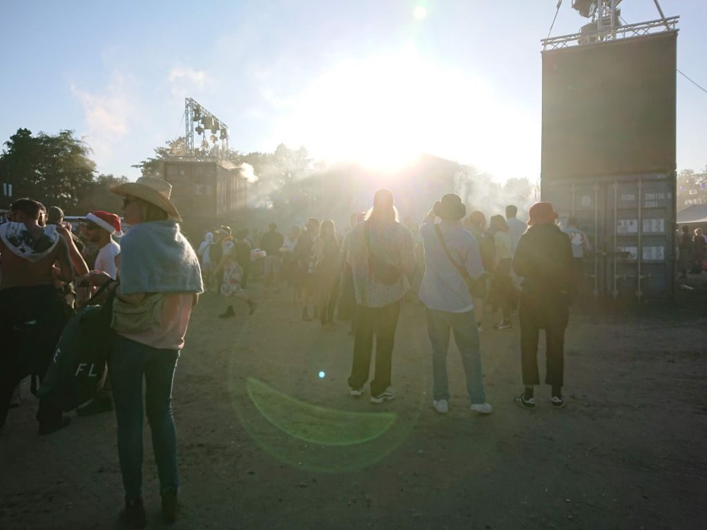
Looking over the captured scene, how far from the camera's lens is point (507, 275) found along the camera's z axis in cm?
854

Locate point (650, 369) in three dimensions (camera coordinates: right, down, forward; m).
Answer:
(3.62, 1.27, 6.14)

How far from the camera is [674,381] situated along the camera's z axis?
5.61 metres

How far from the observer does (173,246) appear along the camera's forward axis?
2781 mm

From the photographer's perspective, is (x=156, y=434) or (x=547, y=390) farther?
(x=547, y=390)

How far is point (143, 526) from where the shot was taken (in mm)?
2781

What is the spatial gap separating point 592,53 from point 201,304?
11041mm

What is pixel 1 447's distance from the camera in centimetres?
389

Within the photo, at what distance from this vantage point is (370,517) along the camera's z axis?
288 centimetres

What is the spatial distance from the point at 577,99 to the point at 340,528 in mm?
11954

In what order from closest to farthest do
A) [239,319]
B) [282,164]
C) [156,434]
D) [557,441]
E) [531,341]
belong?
1. [156,434]
2. [557,441]
3. [531,341]
4. [239,319]
5. [282,164]

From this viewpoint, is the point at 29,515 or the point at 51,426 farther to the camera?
the point at 51,426

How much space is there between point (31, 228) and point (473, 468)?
4.01m

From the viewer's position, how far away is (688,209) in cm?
3691

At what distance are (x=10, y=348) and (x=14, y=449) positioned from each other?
818mm

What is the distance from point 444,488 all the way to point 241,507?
1262mm

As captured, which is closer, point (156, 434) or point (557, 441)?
point (156, 434)

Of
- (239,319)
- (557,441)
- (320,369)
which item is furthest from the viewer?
(239,319)

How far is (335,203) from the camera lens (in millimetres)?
37438

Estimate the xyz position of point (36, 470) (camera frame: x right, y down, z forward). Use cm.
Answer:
(-220, 143, 348)

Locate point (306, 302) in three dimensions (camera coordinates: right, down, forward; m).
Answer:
(-0.92, 0.74, 9.91)

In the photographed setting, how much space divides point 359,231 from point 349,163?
1307 inches

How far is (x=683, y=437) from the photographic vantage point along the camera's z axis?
4.08 metres
